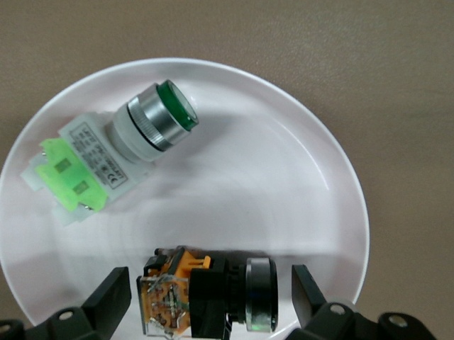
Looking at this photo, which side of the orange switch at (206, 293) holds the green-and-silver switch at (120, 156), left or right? left
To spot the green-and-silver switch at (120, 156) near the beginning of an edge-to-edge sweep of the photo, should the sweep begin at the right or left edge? left
